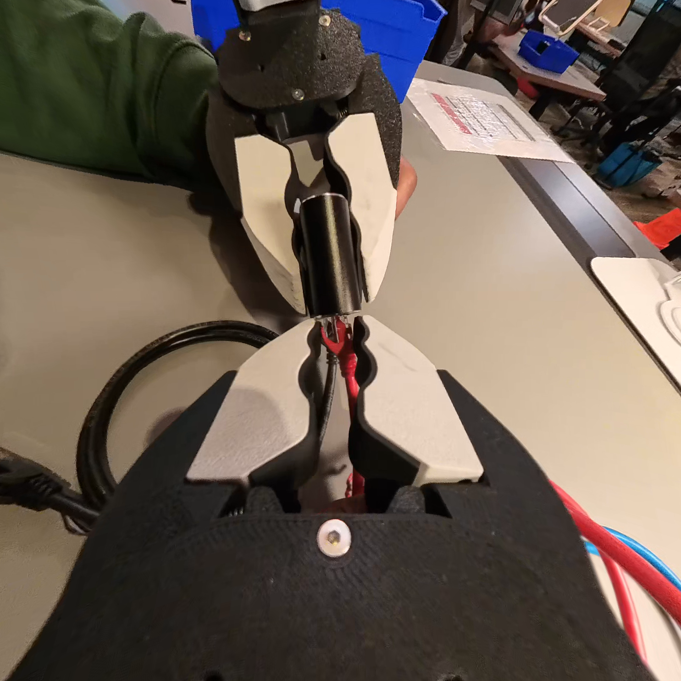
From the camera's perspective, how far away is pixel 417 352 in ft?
0.34

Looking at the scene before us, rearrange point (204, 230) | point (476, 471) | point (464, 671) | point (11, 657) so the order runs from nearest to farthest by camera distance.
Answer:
point (464, 671), point (476, 471), point (11, 657), point (204, 230)

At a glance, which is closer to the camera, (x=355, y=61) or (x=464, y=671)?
(x=464, y=671)

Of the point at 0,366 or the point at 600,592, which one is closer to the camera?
the point at 600,592

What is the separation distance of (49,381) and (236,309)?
10.4 cm

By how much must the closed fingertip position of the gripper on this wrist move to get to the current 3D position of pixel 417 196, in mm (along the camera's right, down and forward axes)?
(89, -155, 182)

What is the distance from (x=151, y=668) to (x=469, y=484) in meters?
0.06

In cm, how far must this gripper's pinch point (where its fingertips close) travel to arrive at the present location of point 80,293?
16.5

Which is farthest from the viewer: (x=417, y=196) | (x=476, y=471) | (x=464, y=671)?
(x=417, y=196)

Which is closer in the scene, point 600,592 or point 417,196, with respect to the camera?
point 600,592

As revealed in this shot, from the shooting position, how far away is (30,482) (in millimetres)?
120

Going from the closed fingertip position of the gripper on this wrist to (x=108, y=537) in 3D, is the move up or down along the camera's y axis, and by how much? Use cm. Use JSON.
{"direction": "down", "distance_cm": 4.6}

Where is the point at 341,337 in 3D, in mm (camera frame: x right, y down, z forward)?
(1, -2, 132)

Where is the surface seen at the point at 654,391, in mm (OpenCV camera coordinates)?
(290, 47, 264)

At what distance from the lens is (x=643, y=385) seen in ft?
0.87

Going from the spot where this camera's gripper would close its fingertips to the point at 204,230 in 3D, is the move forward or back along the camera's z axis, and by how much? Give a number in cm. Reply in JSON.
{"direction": "forward", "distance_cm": 8.2}

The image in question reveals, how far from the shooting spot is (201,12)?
0.31 m

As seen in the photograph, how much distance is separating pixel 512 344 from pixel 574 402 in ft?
0.21

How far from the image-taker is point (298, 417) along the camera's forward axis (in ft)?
0.25

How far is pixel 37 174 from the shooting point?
21.3 centimetres

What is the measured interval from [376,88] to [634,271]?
41.2cm

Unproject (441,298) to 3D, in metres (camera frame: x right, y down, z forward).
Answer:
(0.091, -0.038, 0.255)

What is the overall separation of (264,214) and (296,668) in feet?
0.48

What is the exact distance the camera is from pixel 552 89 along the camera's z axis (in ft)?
5.88

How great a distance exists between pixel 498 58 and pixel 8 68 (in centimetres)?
247.7

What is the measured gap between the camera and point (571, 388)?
0.24 meters

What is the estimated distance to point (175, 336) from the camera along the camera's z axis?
0.17 metres
